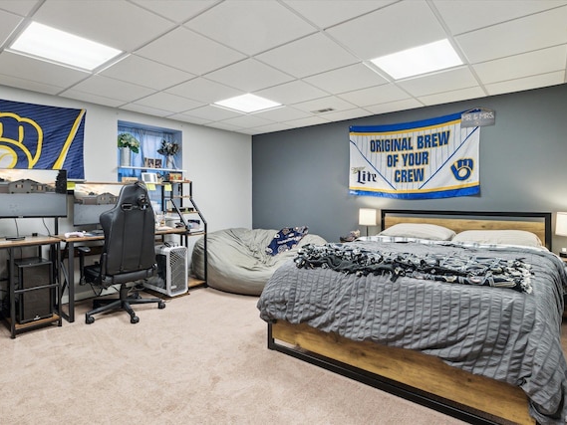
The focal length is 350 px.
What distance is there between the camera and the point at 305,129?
18.5ft

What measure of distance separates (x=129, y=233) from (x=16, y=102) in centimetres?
185

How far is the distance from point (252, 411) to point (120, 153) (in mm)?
3650

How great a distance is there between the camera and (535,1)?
206 centimetres

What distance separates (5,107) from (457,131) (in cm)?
492

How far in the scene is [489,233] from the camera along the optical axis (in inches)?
147

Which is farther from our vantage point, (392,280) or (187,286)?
(187,286)

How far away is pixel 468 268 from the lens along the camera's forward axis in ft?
7.13

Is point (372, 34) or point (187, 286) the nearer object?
point (372, 34)

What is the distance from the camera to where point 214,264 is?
447 cm

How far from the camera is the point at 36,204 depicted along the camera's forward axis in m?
3.35

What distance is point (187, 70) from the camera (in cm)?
304

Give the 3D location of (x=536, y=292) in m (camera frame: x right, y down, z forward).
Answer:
(1.37, 0.43, 1.95)

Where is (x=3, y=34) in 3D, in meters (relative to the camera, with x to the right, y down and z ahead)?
(-1.91, -1.22, 2.31)

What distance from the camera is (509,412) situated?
1740 mm

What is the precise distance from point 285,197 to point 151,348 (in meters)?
3.62

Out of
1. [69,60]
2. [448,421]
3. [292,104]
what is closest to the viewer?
[448,421]

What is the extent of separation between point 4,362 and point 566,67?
5077mm

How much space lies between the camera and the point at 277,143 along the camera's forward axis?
19.6 ft

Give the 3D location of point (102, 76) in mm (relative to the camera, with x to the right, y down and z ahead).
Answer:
(-1656, -1246, 3126)

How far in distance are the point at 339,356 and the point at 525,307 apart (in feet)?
3.64

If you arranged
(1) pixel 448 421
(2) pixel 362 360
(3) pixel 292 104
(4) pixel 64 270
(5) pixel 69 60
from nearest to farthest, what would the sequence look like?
(1) pixel 448 421 < (2) pixel 362 360 < (5) pixel 69 60 < (4) pixel 64 270 < (3) pixel 292 104

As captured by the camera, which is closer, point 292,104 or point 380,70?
point 380,70
